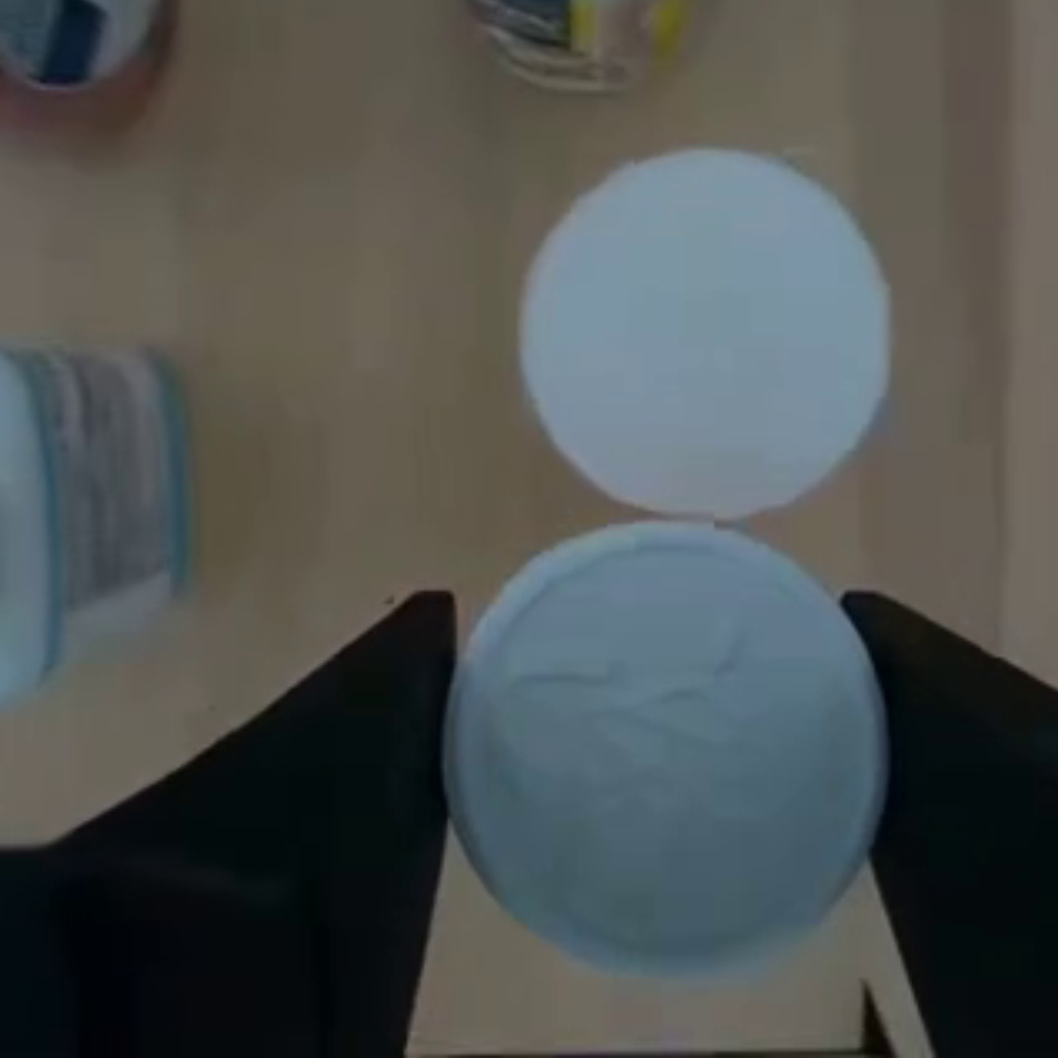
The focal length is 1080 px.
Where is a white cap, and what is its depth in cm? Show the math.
Pixel: (669, 725)
Opposite edges: (664, 525), (664, 972)
Apparent span = 972 - 525 = 447 px
True span ≈ 3.7 cm
Distance = focal length * true span / apparent span = 1080 * 3.7 / 447 = 8.9 cm
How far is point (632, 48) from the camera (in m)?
0.167
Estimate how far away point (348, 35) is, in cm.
19.2
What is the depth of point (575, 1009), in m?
0.209
